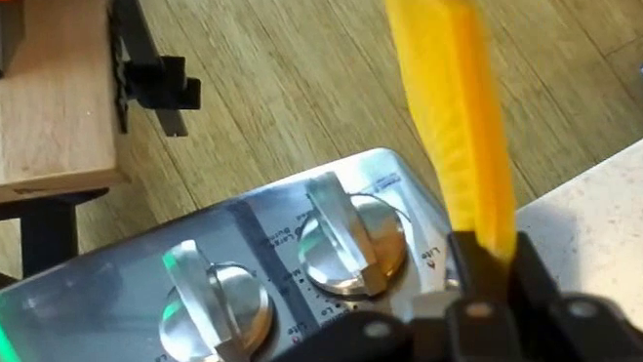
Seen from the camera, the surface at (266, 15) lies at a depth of 1240mm.
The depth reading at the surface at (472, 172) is 160mm.
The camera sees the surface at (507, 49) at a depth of 1261mm.
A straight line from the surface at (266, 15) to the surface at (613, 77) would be 613mm long.
